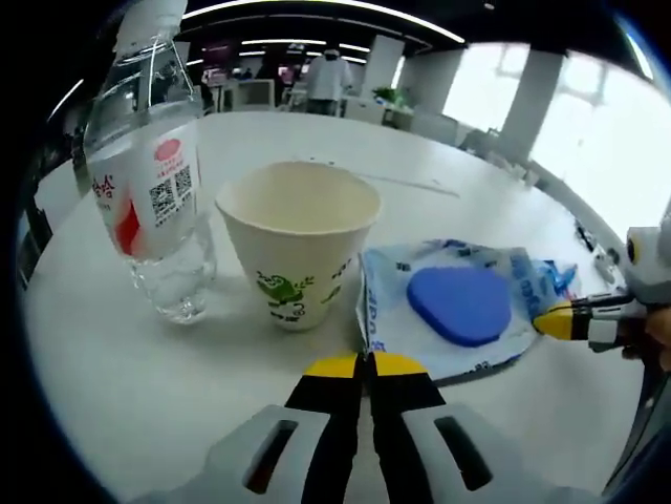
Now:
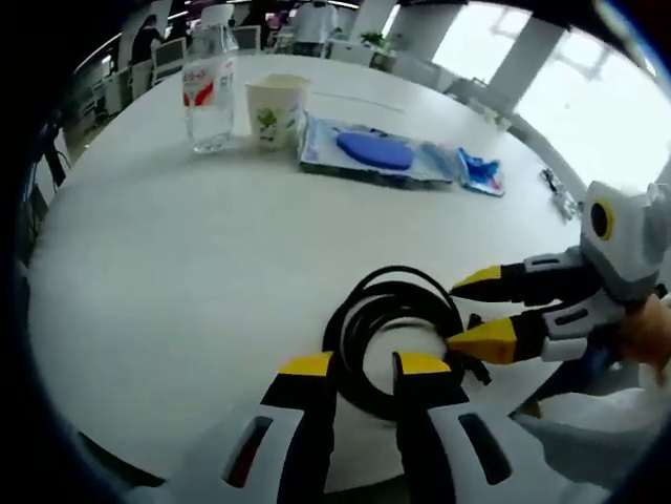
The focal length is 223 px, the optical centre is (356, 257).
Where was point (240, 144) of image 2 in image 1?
[234, 305]
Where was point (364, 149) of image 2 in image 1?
[455, 313]
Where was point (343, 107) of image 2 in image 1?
[391, 201]
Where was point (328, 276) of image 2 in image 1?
out of view
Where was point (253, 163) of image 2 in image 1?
[266, 369]
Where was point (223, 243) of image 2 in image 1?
out of view
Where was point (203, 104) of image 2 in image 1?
[135, 253]
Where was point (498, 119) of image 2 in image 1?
[526, 175]
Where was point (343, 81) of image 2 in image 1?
[375, 151]
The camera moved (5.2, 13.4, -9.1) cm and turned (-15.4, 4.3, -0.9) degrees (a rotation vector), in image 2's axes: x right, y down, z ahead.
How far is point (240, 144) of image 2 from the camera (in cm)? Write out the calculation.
Same point in image 1: (234, 305)
Lens distortion: too large to triangulate
Depth by eye ≈ 21.9 cm
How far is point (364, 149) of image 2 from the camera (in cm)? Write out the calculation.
Same point in image 1: (455, 313)
Lens distortion: too large to triangulate
Depth by eye ≈ 25.4 cm
